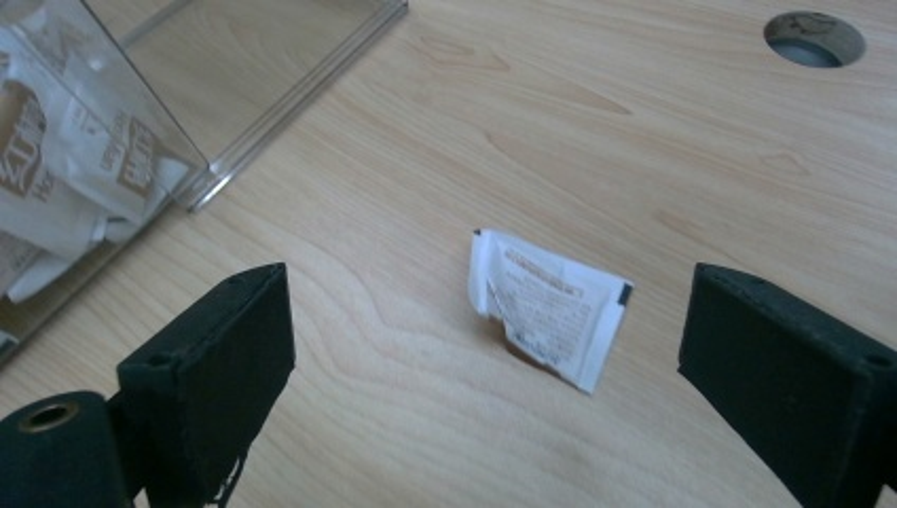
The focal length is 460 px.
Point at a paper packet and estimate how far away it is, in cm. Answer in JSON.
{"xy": [555, 301], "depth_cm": 18.1}
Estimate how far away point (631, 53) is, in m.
0.259
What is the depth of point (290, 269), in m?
0.204
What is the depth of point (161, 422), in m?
0.060
